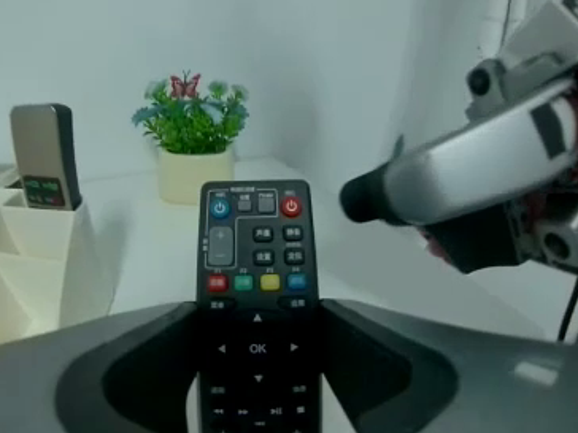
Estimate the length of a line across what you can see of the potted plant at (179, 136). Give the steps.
Real size ≈ 13.7 cm
Endpoints: (144, 128), (230, 149)
Size in the image = √((230 − 144)² + (149 − 128)²) = 89 px
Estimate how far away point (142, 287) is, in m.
0.214
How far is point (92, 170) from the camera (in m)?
0.374
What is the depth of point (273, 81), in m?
0.494
